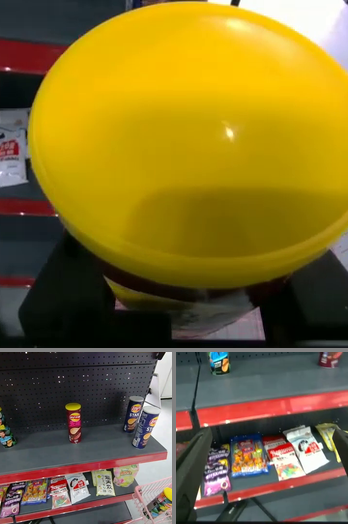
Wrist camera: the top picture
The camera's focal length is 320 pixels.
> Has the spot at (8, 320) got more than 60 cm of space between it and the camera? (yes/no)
yes
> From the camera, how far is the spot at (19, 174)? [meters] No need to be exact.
I'd estimate 0.73 m.
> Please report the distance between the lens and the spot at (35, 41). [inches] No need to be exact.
Its depth is about 16 in.
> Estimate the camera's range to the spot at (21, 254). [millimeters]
1007 mm or so.
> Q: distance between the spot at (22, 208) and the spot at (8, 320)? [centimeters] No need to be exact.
approx 49 cm
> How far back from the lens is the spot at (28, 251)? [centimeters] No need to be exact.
The spot at (28, 251) sits about 101 cm away.
